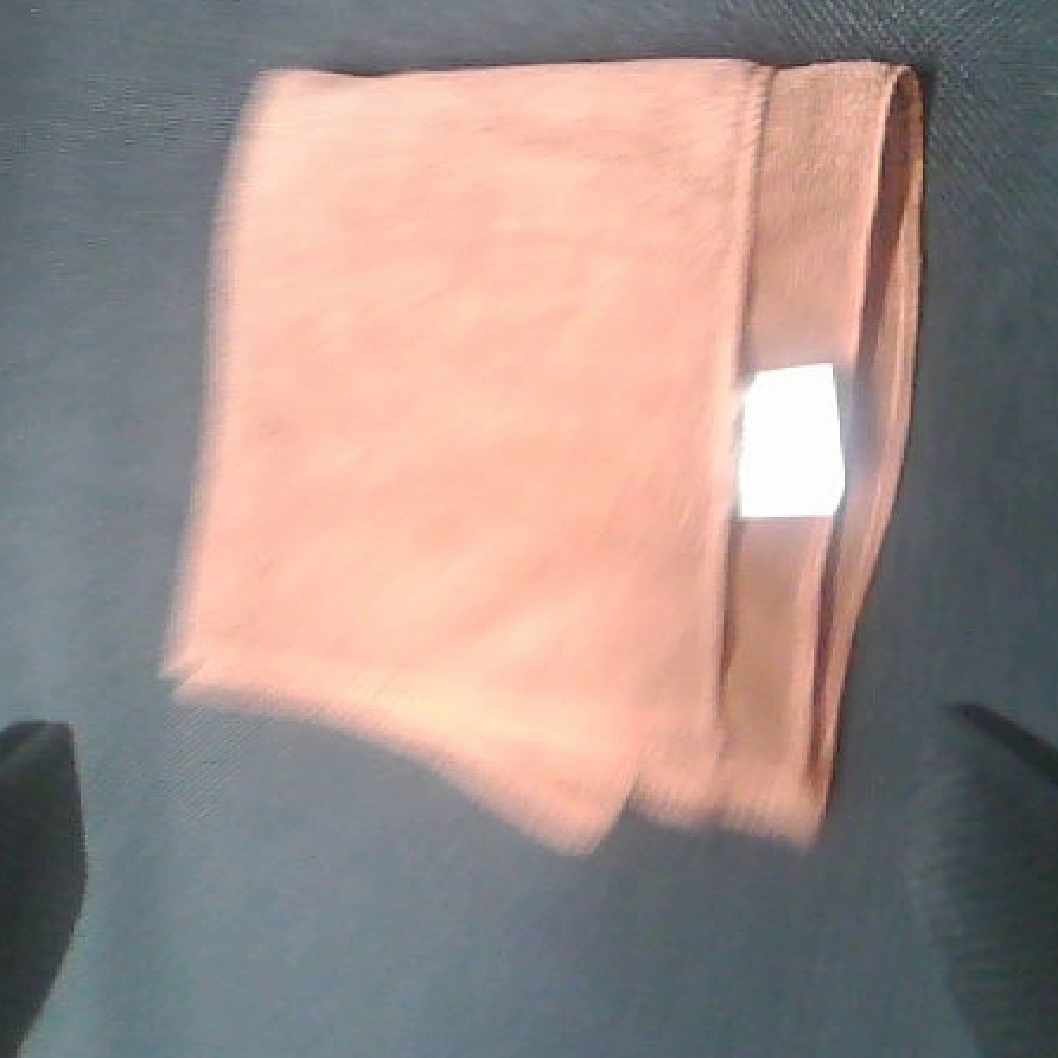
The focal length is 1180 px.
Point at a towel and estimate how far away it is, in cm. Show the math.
Position in the image: (511, 285)
Edges: (504, 814), (591, 65)
Apparent span = √((591 - 504)² + (814 - 65)²) = 754 px
True span ≈ 18.1 cm
Distance = focal length · true span / apparent span = 1180 · 18.1 / 754 = 28.3 cm
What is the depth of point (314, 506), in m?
0.302
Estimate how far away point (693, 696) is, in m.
0.261
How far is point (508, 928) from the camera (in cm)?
30.1
